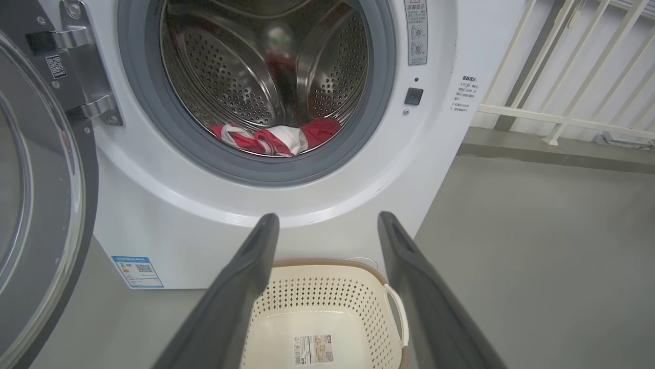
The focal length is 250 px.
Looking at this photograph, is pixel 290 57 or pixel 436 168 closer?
pixel 436 168

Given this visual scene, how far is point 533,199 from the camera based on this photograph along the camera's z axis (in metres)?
0.996

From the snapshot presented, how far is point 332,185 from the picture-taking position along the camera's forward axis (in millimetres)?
425

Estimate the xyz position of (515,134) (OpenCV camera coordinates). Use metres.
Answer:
(1.106, -0.273, 1.453)

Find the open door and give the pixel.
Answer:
(36, 205)

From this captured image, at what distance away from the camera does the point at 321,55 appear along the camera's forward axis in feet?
1.934

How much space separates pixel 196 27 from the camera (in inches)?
22.16

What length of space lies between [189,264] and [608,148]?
7.111 feet

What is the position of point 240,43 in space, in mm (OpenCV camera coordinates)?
(-209, -325, 587)

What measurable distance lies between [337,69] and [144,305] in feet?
2.229

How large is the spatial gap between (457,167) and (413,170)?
2.798ft

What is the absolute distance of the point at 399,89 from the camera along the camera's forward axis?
34.1 centimetres

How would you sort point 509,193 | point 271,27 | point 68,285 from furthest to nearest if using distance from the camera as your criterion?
1. point 509,193
2. point 271,27
3. point 68,285

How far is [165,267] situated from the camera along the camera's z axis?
0.474 m

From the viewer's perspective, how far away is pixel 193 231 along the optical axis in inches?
16.79

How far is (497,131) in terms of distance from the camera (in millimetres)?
1426

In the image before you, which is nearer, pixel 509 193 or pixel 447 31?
pixel 447 31

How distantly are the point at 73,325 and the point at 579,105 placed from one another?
212.9 cm
